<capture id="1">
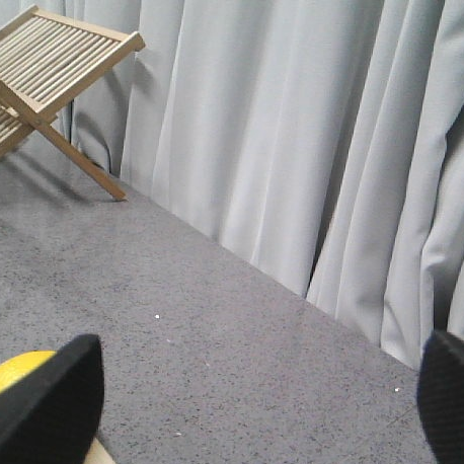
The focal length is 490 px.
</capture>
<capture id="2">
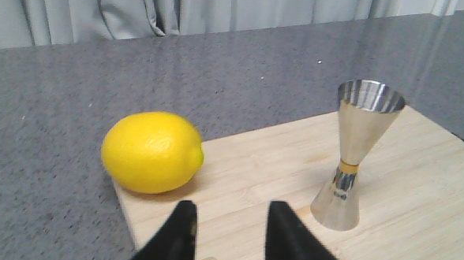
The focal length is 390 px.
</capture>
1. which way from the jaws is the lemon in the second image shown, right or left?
left
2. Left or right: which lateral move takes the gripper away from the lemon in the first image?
right
